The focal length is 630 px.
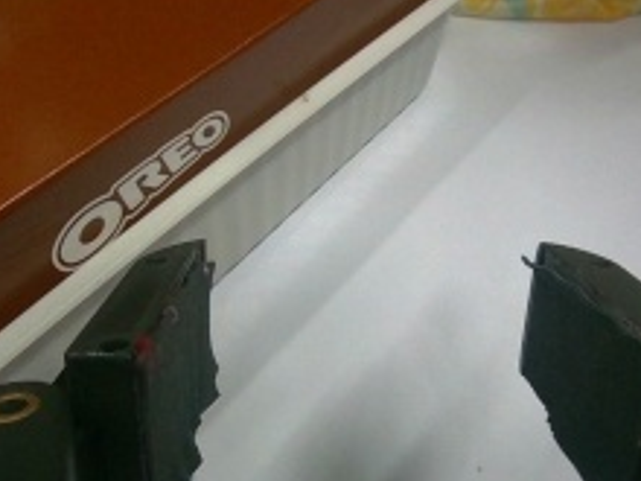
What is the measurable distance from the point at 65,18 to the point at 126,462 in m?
0.082

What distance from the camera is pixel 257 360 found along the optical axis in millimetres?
142

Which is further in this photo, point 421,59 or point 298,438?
point 421,59

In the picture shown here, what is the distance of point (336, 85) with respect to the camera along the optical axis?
140 mm

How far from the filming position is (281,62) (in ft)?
0.412

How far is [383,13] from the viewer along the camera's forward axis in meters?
0.148

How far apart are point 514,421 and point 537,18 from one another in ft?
0.492

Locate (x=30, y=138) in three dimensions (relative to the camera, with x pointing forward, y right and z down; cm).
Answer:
(9.7, -4.5, -1.6)

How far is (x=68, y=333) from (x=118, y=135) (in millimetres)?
32

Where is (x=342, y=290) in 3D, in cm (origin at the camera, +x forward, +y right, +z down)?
(15.5, 0.5, 1.2)

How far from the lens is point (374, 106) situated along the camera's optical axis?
17.1 cm

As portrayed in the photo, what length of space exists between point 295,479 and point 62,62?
0.090 metres

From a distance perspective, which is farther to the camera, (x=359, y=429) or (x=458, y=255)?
(x=458, y=255)

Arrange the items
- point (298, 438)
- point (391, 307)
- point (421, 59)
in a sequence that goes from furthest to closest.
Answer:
point (421, 59), point (391, 307), point (298, 438)

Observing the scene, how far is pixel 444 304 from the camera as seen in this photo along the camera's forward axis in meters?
0.154

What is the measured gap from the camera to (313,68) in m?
0.135

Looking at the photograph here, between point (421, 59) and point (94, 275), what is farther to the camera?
point (421, 59)

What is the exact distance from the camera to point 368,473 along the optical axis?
128mm

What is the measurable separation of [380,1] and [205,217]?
0.205ft

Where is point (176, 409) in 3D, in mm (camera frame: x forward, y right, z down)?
(80, -19, 22)

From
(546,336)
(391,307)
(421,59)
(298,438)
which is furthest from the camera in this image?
(421,59)

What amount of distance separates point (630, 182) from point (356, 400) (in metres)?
0.107

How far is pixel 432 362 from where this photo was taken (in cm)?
14.5
